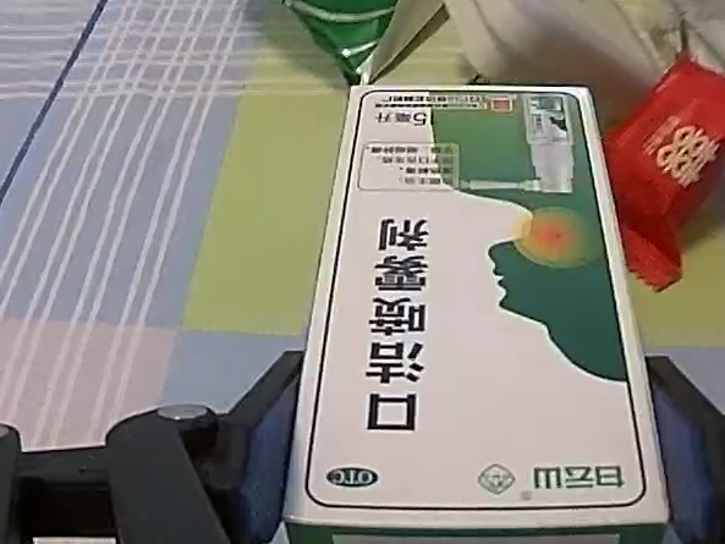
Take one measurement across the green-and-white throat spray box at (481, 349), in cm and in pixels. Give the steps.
Actual span ≈ 5.4 cm
Edge pixels: (307, 347), (639, 351)
Span in pixels = √((639 - 307)² + (351 - 347)²) = 332 px
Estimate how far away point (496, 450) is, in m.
0.13
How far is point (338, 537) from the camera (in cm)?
11.5
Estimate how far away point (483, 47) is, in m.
0.25
